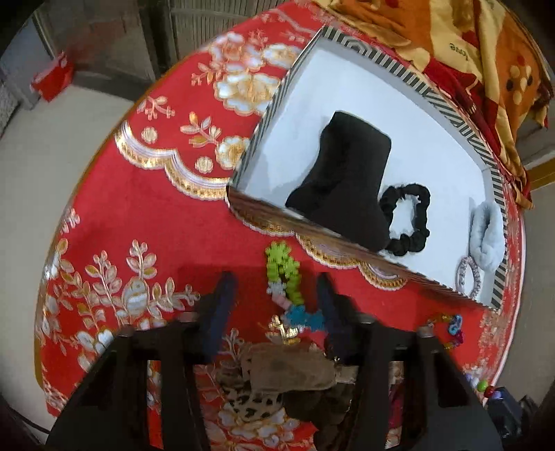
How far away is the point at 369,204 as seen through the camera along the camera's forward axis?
0.10 metres

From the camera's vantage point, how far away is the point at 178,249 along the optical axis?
0.12 m

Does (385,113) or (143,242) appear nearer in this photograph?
(143,242)

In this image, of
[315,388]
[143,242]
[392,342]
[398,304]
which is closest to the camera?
[392,342]

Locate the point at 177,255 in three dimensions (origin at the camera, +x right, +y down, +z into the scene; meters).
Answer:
(-0.061, 0.018, 0.123)

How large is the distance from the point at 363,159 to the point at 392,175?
3.00 inches

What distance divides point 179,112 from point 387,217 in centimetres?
17.4

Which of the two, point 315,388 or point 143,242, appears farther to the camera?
point 143,242

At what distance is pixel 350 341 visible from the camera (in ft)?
0.23

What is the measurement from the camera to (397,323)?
0.467ft

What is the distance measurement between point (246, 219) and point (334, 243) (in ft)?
0.18

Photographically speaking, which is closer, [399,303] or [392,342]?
[392,342]

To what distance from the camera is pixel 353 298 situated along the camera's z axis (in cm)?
13.9

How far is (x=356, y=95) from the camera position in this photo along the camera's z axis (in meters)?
0.18

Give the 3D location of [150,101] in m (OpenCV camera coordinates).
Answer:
(-0.096, -0.096, 0.123)

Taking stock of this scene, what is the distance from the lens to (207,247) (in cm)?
12.8

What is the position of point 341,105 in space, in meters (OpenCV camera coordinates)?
(0.061, -0.111, 0.168)

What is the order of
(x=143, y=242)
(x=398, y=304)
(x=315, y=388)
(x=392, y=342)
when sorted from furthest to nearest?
(x=398, y=304), (x=143, y=242), (x=315, y=388), (x=392, y=342)

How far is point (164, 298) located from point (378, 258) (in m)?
0.13

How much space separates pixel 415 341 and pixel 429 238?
13.7 centimetres

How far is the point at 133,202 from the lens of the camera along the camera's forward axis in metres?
0.12

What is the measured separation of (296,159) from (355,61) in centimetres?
17.1

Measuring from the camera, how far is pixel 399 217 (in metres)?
0.16
